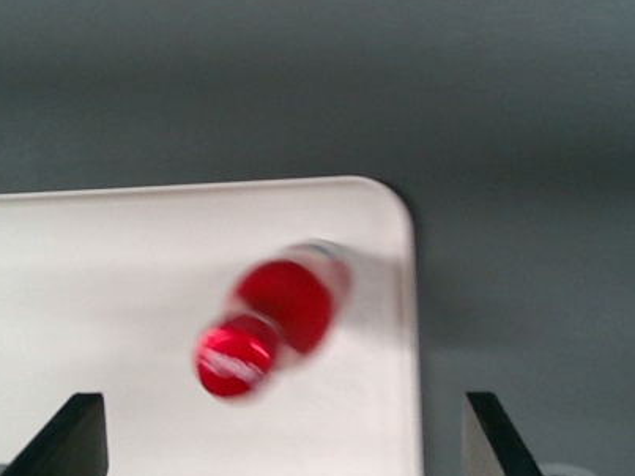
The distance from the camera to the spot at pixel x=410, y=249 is 382 millimeters.
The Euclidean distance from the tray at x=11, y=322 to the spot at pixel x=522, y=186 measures 350 millimeters.
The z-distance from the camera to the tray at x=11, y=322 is 417 millimeters.
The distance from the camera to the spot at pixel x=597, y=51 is 362 millimeters.
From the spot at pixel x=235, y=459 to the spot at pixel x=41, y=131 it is 253 millimeters.
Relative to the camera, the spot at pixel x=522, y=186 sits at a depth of 372 millimeters.
